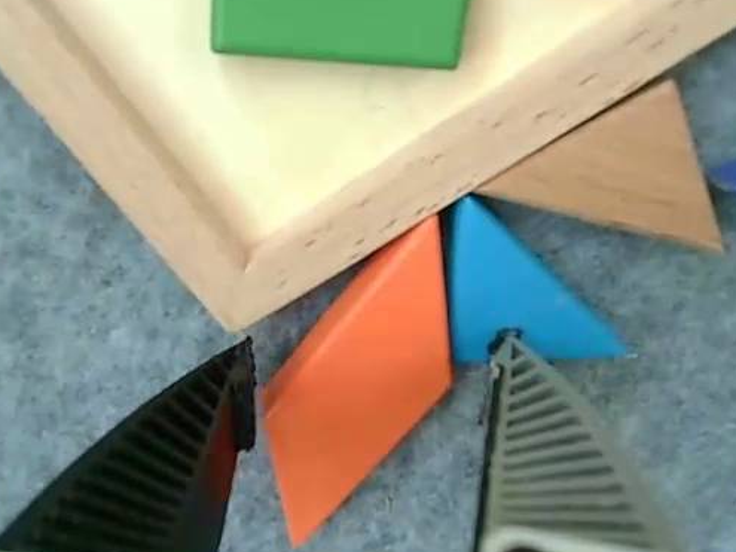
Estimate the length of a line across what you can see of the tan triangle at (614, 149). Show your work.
Real size ≈ 2.0 cm
Edge pixels: (599, 223), (626, 98)
Size in the image = √((626 − 599)² + (223 − 98)²) = 128 px
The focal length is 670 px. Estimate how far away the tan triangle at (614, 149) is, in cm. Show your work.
Distance from the camera = focal length × real size ÷ size in the image = 670 × 2.0 ÷ 128 = 10.5 cm
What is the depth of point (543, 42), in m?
0.099
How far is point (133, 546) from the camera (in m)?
0.082
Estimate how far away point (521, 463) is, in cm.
9.0
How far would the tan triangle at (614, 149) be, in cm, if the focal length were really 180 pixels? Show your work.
Distance from the camera = focal length × real size ÷ size in the image = 180 × 2.0 ÷ 128 = 2.8 cm
